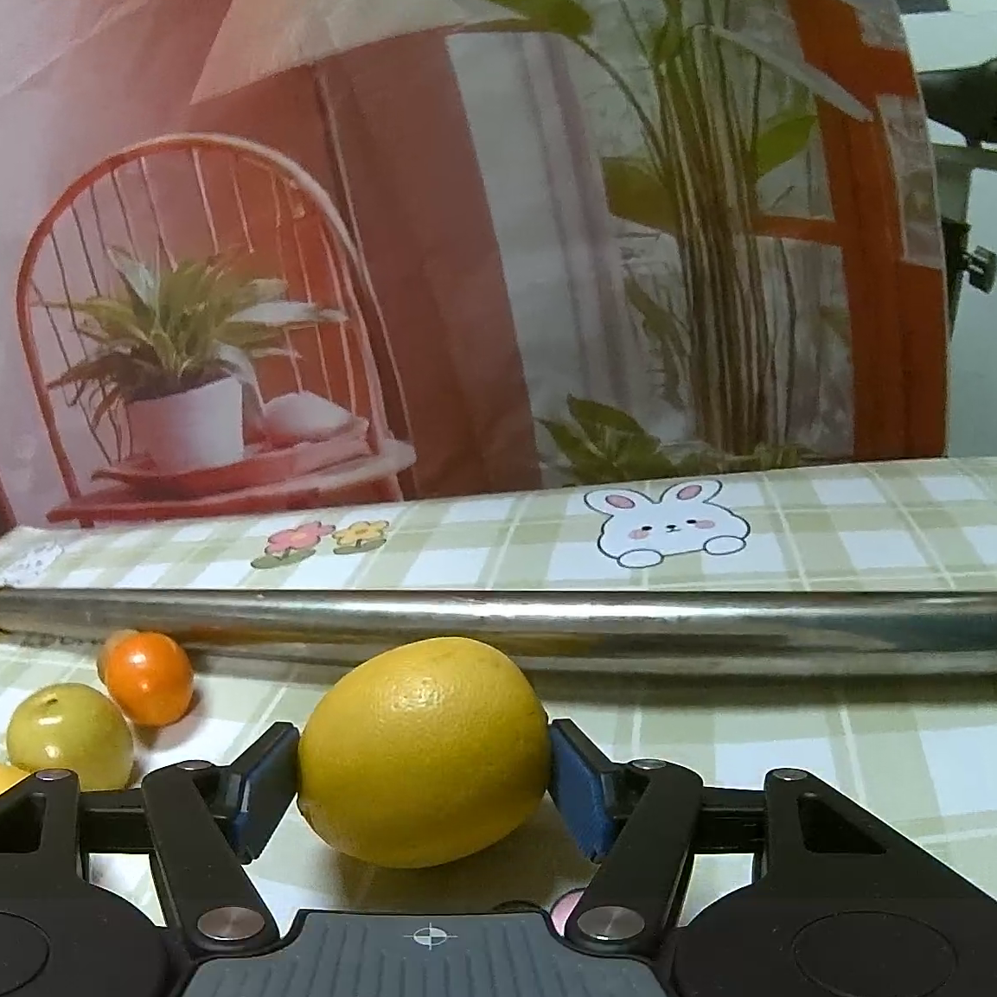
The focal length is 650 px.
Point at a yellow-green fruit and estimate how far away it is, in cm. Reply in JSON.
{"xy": [70, 725], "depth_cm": 19.1}
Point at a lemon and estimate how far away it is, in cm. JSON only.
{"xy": [425, 753], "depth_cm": 11.7}
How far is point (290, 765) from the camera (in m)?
0.12
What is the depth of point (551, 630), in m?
0.20
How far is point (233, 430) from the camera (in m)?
0.61
